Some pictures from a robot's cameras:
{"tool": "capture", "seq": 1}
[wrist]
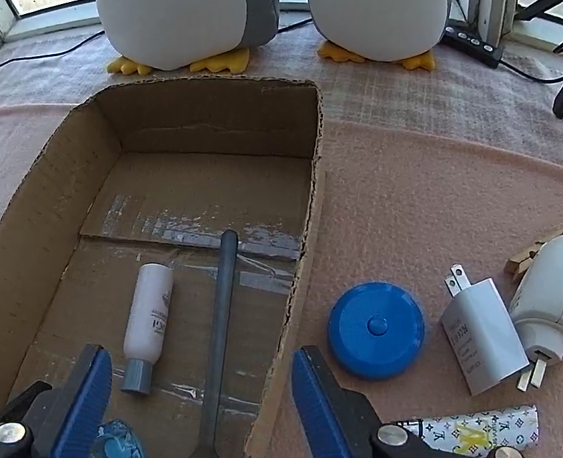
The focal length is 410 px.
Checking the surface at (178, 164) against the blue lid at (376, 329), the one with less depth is the blue lid at (376, 329).
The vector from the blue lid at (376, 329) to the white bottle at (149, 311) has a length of 11.6 cm.
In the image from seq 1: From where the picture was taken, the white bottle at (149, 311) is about 20.3 cm away.
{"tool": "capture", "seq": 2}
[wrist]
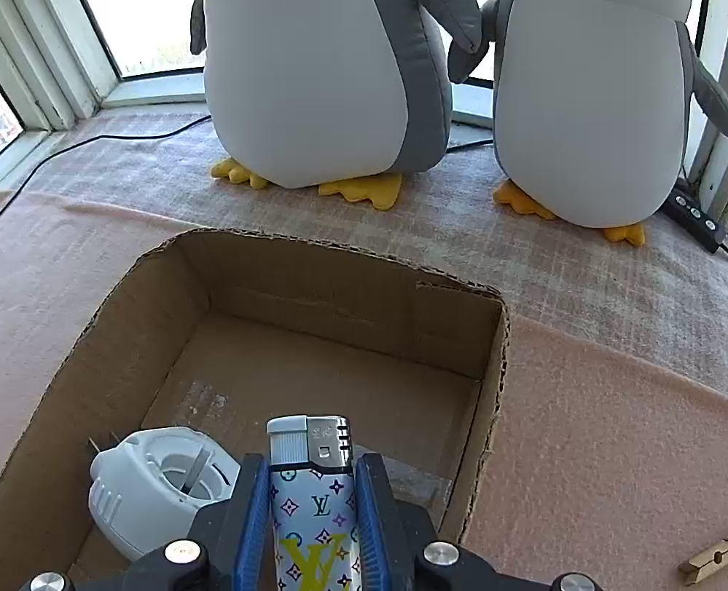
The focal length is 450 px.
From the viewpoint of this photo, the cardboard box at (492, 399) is 13.8 cm away.
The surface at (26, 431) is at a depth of 14.3 cm.
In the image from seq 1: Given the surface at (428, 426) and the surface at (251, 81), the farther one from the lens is the surface at (251, 81).
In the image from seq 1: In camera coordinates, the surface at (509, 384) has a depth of 18.3 cm.
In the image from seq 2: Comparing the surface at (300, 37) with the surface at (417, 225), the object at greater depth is the surface at (417, 225).
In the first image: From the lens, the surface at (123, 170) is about 28.6 cm away.
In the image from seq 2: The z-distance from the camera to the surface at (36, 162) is 44.8 cm.
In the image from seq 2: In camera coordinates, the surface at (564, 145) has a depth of 22.6 cm.
